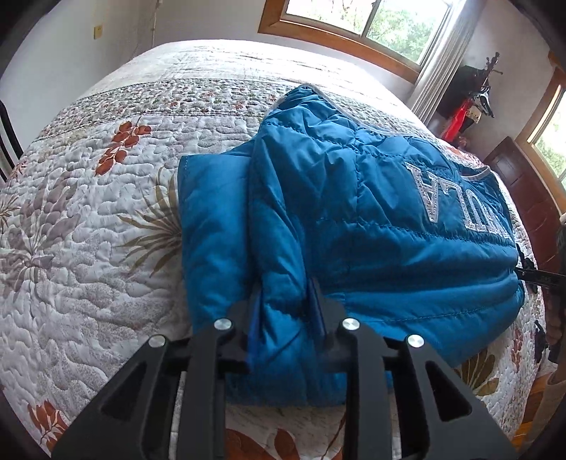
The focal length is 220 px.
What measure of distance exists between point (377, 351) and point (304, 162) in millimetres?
110

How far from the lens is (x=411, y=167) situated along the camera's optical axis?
5.51 inches

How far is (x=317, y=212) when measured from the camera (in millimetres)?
123

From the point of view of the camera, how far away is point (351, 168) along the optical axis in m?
0.130

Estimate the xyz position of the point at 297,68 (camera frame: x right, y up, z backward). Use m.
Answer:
(0.037, 0.449, -0.467)

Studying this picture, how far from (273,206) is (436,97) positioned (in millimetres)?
2243

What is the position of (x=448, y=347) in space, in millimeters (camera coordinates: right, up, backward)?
(108, -74, -98)

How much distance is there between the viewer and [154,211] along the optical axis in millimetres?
155

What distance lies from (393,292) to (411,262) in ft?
0.069

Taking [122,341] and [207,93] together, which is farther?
[207,93]

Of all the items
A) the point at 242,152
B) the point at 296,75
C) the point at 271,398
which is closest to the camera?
the point at 271,398

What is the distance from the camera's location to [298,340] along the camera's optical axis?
0.094m

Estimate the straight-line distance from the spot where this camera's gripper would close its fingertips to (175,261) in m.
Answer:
0.076

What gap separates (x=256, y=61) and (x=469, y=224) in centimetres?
59.1

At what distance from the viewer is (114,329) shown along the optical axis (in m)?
0.099

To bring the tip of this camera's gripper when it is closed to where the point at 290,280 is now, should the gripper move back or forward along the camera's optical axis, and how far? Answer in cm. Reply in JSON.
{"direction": "back", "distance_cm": 2.6}

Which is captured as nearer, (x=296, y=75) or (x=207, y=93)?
(x=207, y=93)

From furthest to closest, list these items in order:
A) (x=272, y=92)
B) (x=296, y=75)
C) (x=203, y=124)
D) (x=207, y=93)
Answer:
(x=296, y=75), (x=272, y=92), (x=207, y=93), (x=203, y=124)

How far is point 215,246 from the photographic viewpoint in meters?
0.111

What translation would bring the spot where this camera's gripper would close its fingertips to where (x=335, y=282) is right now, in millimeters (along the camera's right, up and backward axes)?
(29, 8, 14)

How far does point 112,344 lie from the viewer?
0.306 ft

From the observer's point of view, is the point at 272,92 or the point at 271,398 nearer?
the point at 271,398

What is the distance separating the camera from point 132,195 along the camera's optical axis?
6.20 inches

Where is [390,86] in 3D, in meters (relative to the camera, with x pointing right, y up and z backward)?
(0.937, 1.294, -1.425)

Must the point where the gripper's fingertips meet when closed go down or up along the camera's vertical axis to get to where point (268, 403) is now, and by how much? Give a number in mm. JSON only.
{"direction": "down", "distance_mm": 50}

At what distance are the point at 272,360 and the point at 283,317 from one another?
21mm

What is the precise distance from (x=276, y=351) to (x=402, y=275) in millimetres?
83
